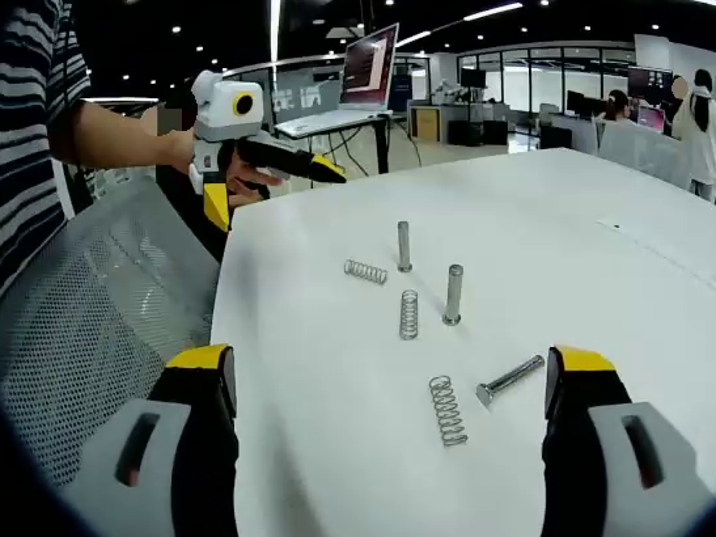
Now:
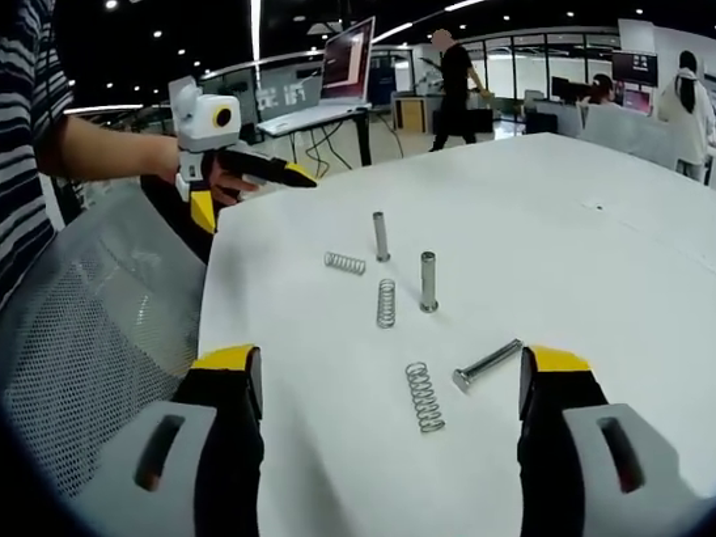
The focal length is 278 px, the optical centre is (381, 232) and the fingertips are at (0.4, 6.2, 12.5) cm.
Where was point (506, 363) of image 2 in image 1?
[529, 377]
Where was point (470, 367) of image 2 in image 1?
[494, 381]
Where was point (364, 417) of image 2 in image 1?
[385, 429]
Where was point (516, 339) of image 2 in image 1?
[538, 355]
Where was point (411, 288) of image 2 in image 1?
[434, 300]
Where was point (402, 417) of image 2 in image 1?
[423, 430]
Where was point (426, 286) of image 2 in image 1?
[451, 298]
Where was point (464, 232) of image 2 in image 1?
[484, 245]
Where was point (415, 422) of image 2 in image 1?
[438, 435]
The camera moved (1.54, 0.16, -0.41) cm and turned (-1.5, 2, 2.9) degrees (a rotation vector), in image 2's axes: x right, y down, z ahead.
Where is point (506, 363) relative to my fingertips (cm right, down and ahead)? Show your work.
Same point in image 1: (529, 377)
Lens distortion: too large to triangulate
Depth by eye ~ 17.6 cm
Right of the camera ~ 9.3 cm
Down from the camera ~ 9.8 cm
From the fingertips = (right, down, depth) - fingertips = (9.3, 9.8, 17.6) - (0.4, 6.2, 12.5) = (8.9, 3.6, 5.1) cm
If I closed now, would that point be between the fingertips? no
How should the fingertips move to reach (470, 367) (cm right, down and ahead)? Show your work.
Same point in image 1: (494, 381)
Lens distortion: too large to triangulate
Depth by eye ~ 17.6 cm
Right of the camera ~ 6.4 cm
Down from the camera ~ 9.7 cm
From the fingertips = (right, down, depth) - fingertips = (6.4, 9.7, 17.6) - (0.4, 6.2, 12.5) = (6.0, 3.5, 5.1) cm
If I closed now, would that point be between the fingertips? no
